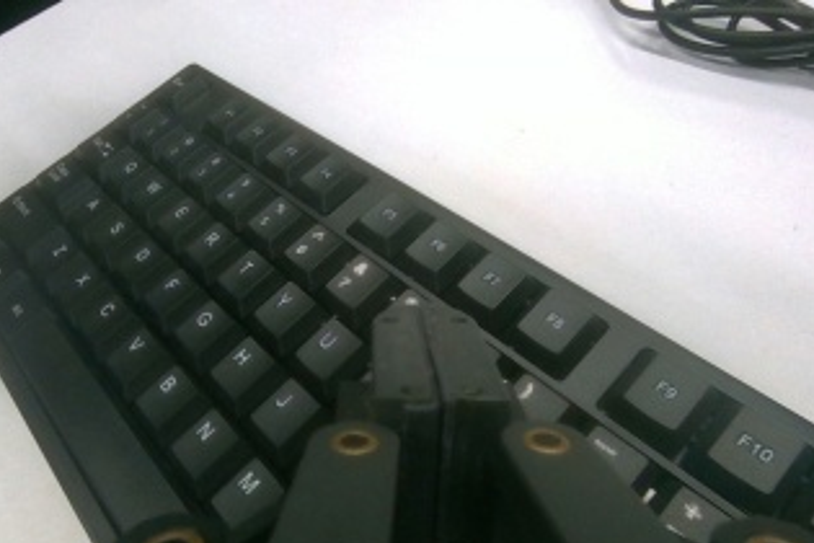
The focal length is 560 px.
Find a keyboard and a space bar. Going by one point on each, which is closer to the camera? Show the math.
Keyboard: pixel (177, 277), depth ~ 16.9 cm
Space bar: pixel (127, 484), depth ~ 13.8 cm
Comparison: 13.8 < 16.9
Closer to the camera: space bar
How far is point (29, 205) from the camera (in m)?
0.206
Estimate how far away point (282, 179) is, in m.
0.185
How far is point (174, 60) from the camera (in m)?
0.281
